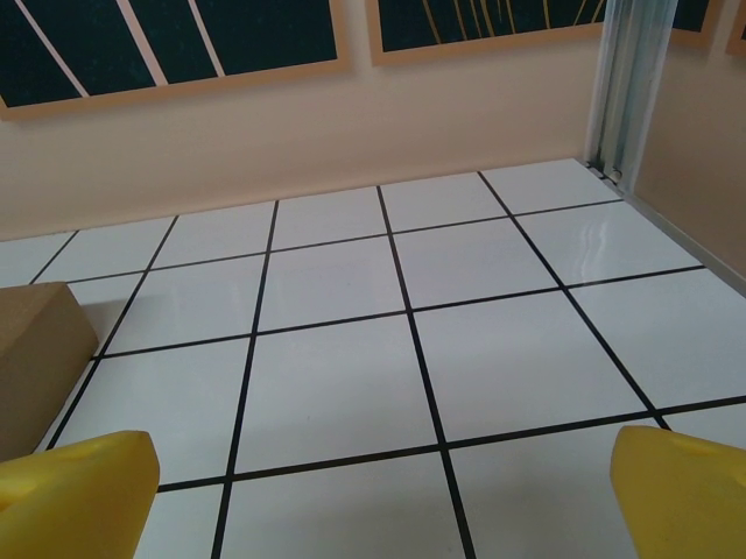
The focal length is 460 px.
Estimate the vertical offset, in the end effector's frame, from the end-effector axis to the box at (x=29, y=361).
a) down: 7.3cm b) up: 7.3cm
a
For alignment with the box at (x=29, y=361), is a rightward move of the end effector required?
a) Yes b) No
b
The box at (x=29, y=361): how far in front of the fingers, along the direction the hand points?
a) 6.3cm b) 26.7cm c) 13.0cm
c
